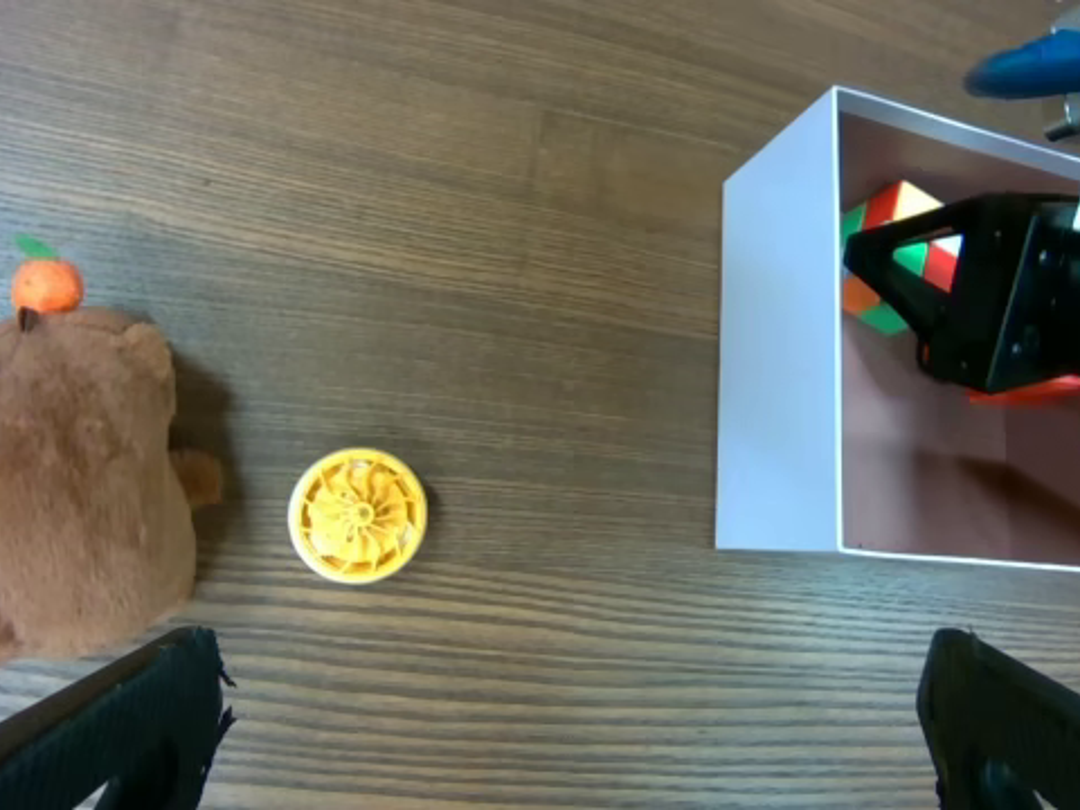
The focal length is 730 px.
1. Looking at the picture, would you say the container near (777, 363) is left or right of the brown plush toy?
right
2. Is the yellow disc wider than what fits between fingers that open to 0.1 m? Write 1 for yes and 0 for no.
0
3. Which horizontal direction does the yellow disc take toward the container near (777, 363) in this image, right or left?
right
4. Vertical direction only, in the image: which way is the yellow disc from the container near (777, 363), up or down?
down
5. If the brown plush toy stays put, does the container near (777, 363) need a nudge closer to the camera or farther from the camera to meet it?
closer
